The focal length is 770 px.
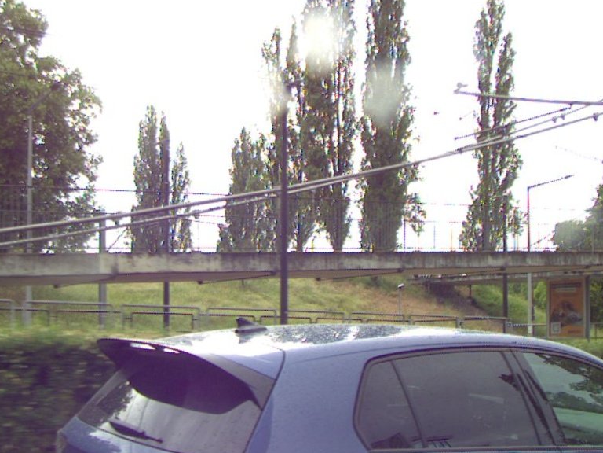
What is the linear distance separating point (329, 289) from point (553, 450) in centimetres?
5541

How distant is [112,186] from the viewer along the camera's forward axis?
48.3 ft

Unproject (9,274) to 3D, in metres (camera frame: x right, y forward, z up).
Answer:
(-5.81, 14.78, -0.87)

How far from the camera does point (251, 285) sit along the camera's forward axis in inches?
2183

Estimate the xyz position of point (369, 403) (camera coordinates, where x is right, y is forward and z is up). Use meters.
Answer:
(0.23, 2.74, -0.60)

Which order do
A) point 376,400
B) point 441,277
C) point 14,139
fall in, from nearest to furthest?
1. point 376,400
2. point 14,139
3. point 441,277

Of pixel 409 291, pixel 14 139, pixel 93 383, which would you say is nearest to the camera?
pixel 93 383

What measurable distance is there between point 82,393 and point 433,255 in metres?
18.2

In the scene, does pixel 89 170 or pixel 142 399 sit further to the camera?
pixel 89 170

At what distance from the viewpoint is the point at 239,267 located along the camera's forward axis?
686 inches

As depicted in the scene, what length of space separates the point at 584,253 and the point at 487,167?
48.5 metres

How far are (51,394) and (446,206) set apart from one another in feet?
62.0

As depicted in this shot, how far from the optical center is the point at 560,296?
2594 cm

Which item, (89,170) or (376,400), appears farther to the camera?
(89,170)

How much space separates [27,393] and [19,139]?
1416 inches

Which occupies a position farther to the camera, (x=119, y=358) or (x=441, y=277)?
(x=441, y=277)

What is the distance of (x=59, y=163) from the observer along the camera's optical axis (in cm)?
3576

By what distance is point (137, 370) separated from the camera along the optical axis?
2.36 meters

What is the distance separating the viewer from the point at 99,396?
2.22 m

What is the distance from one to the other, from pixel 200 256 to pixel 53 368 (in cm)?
1350

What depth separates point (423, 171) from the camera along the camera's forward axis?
62669 millimetres

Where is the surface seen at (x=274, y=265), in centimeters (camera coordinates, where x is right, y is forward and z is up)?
(-66, 1765, -86)

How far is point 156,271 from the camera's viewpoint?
17169 millimetres
